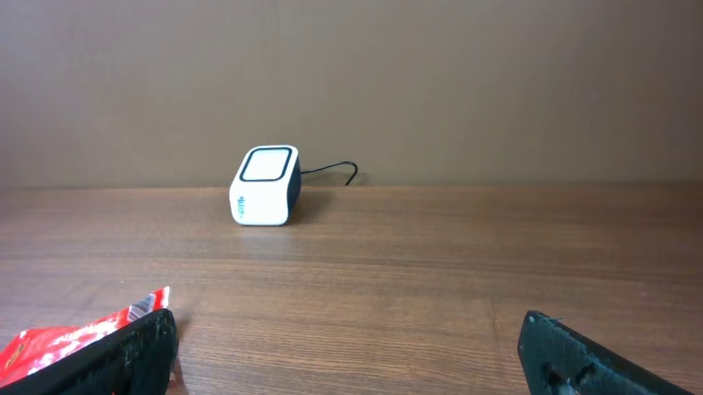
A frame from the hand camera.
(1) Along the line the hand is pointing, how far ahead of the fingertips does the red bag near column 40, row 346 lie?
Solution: roughly 14.8 cm
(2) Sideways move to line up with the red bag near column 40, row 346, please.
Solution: left by 26.5 cm
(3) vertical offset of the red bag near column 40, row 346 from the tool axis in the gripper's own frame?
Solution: down by 17.1 cm
